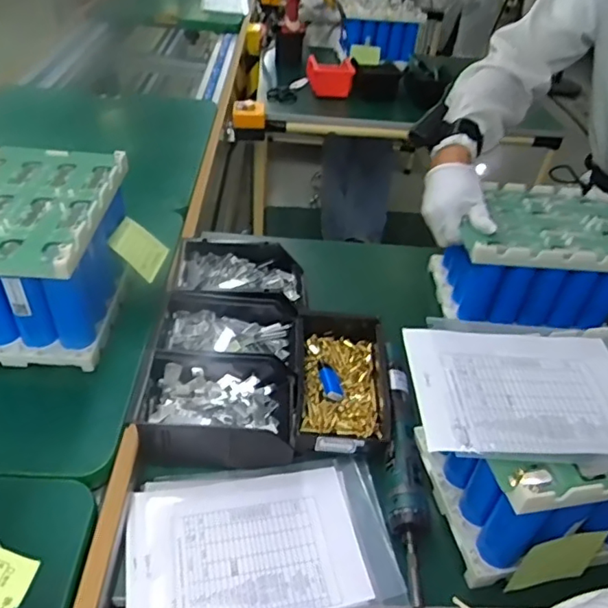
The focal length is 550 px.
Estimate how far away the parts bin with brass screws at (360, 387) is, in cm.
65.2
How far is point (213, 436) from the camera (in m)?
0.57
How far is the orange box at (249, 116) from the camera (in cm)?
126.9
